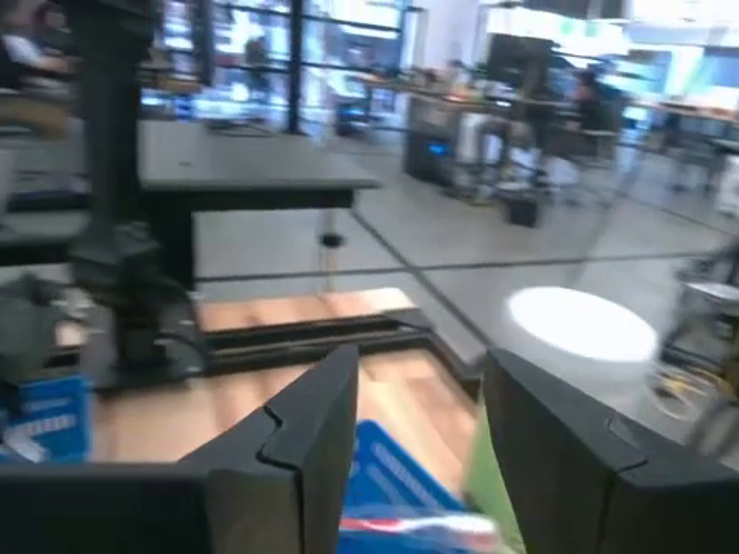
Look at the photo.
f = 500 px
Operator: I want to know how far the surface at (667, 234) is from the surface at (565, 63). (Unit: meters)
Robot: Around 1.81 meters.
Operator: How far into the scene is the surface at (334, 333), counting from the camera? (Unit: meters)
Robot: Around 0.68 meters.
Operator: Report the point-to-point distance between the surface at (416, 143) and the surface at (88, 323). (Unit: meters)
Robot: Around 4.72 meters.
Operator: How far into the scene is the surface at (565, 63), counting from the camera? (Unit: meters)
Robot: Around 4.53 meters.
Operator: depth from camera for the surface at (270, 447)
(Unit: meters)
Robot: Around 0.06 meters.
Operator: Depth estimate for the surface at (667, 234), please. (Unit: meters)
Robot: Around 4.39 meters.
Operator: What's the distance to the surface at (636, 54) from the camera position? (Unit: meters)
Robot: Around 4.57 meters.
